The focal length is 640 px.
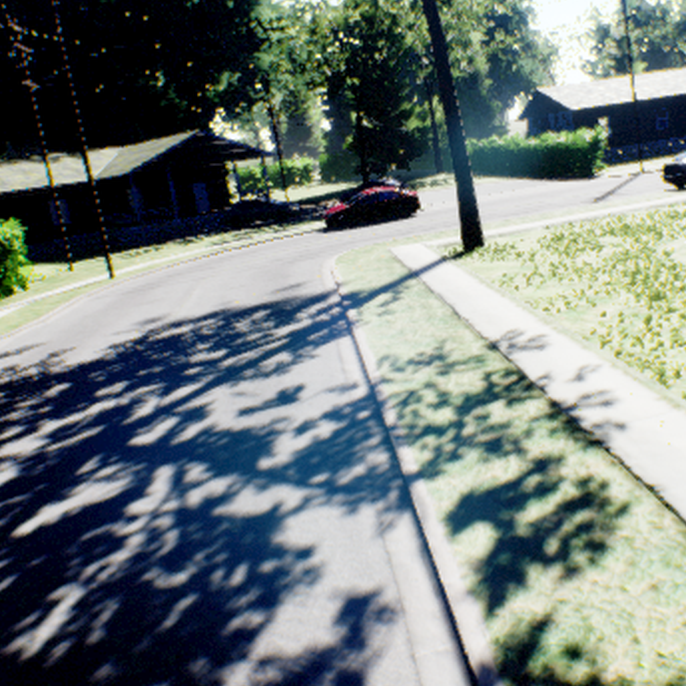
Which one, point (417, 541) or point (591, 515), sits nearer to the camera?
point (591, 515)

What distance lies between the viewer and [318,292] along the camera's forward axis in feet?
59.3

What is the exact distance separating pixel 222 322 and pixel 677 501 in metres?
12.5

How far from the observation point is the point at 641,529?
5.47 m

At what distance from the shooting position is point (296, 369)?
11850mm

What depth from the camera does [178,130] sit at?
58.3m

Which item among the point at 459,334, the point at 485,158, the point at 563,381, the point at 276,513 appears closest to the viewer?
the point at 276,513

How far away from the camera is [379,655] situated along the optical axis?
16.9 ft

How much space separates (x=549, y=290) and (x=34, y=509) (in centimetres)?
996

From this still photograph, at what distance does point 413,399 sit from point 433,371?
40.1 inches

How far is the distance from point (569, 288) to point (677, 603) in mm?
9667

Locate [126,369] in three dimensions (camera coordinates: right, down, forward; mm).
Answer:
(-4221, 380, 13999)

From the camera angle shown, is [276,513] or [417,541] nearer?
[417,541]

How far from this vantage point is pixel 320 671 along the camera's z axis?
516 cm

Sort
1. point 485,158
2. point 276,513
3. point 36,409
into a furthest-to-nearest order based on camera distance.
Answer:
1. point 485,158
2. point 36,409
3. point 276,513

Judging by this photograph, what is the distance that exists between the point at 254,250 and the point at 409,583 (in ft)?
81.9

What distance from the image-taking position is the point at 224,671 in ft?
17.8

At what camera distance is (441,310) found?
13361mm

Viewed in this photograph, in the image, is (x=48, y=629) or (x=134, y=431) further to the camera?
(x=134, y=431)

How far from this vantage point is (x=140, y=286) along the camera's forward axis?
24840 mm

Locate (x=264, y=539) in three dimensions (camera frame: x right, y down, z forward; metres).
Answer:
(-0.70, 1.85, 6.95)

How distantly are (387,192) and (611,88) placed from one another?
27.7m

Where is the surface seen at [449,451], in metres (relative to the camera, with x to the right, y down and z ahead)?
(1.27, 1.18, 7.52)
